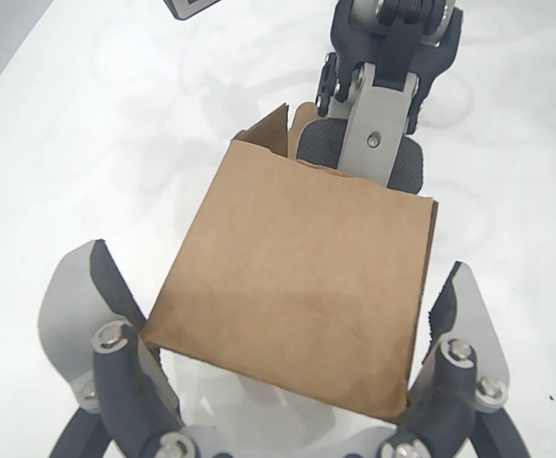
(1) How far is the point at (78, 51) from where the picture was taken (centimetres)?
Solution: 26.8
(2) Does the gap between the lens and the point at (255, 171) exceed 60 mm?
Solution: Yes
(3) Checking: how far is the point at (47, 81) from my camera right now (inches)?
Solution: 9.9
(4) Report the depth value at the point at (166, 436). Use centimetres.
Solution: 5.9
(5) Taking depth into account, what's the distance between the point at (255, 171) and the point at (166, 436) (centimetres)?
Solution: 9.0
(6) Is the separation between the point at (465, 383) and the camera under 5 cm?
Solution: No
